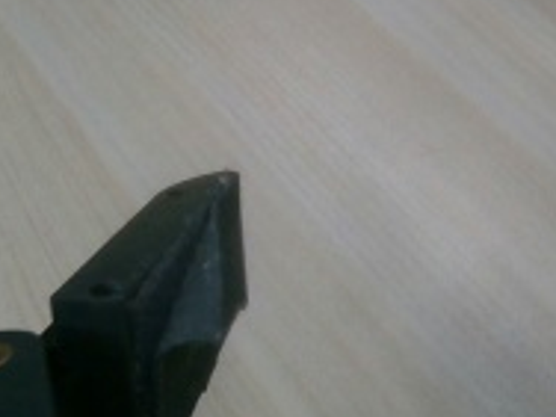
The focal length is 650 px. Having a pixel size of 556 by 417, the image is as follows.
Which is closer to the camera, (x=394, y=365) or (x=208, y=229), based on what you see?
(x=208, y=229)

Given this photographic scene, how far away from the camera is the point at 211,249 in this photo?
0.089m

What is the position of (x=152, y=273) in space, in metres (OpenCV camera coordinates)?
(-0.013, 0.007, 0.074)

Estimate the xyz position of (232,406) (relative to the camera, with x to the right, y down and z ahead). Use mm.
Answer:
(-9, 42, 143)

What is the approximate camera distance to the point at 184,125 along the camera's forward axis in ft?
0.580

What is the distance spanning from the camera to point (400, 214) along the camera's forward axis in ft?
0.501

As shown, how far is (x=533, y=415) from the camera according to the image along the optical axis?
0.419 feet

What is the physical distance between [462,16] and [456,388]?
102 millimetres

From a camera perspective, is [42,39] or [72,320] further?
[42,39]

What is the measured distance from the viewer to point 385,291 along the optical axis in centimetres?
14.6

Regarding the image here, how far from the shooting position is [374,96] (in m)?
0.168

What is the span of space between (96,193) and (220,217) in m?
0.089

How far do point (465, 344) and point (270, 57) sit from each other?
0.309ft

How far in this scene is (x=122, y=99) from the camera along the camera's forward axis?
185mm

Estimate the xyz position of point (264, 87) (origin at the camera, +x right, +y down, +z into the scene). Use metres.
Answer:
(-0.003, -0.033, 0.177)

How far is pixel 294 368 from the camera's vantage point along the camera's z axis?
143 millimetres

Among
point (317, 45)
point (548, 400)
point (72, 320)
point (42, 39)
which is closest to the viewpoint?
point (72, 320)

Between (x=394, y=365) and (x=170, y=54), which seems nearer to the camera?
(x=394, y=365)

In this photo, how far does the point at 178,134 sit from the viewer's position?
6.92 inches

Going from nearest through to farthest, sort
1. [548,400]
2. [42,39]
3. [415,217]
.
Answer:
[548,400]
[415,217]
[42,39]

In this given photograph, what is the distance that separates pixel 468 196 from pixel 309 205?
39mm

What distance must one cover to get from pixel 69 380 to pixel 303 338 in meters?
0.079
